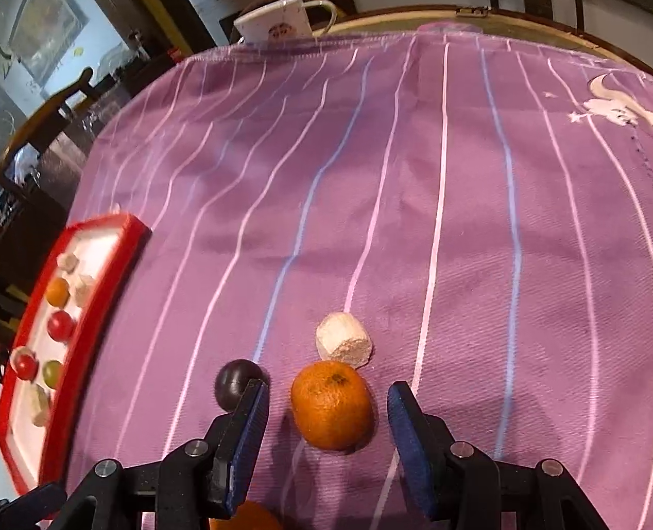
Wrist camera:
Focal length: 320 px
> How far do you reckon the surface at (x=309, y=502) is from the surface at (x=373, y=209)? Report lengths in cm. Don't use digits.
sixteen centimetres
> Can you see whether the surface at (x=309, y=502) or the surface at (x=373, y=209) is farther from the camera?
the surface at (x=373, y=209)
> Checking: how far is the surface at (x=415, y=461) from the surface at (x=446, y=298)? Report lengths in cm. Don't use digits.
nine centimetres
